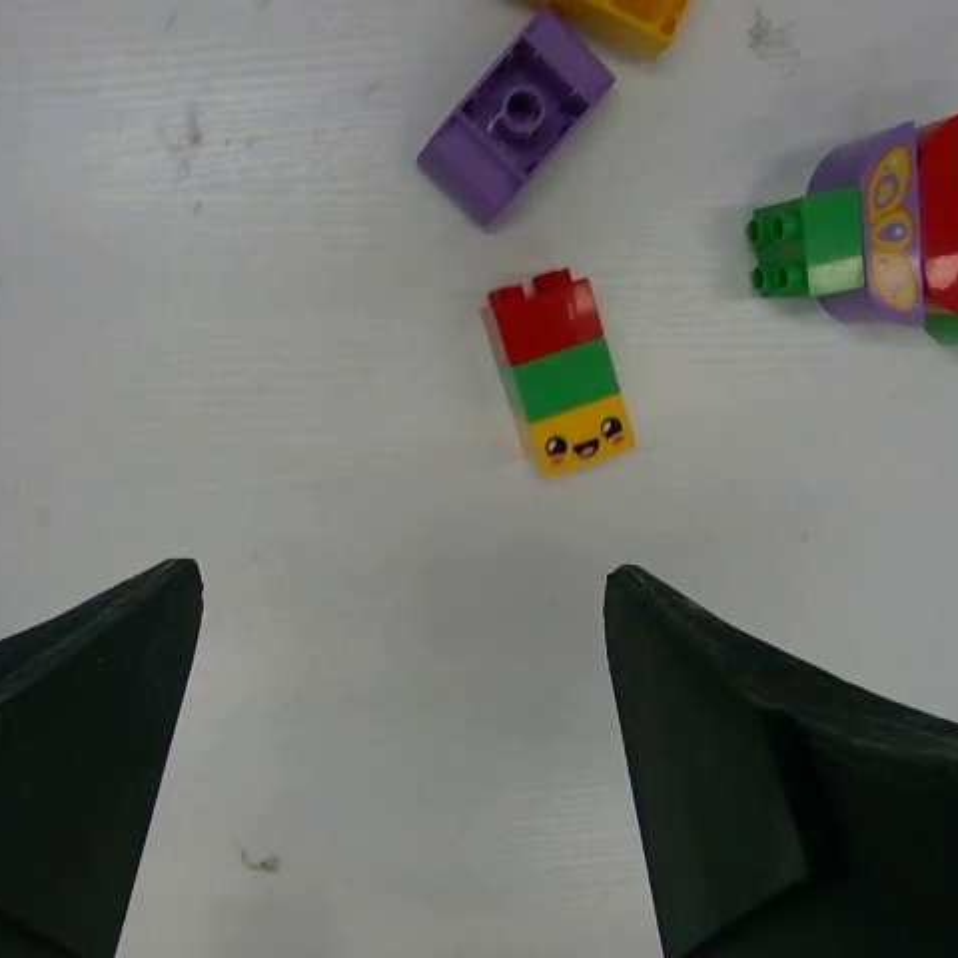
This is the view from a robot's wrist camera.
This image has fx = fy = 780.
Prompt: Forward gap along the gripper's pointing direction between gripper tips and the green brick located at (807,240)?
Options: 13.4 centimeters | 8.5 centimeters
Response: 13.4 centimeters

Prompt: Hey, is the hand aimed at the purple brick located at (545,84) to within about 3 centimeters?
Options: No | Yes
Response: No

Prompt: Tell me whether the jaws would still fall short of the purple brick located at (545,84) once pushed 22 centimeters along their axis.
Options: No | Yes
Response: No

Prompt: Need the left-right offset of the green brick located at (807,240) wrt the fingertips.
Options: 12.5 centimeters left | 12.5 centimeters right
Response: 12.5 centimeters right

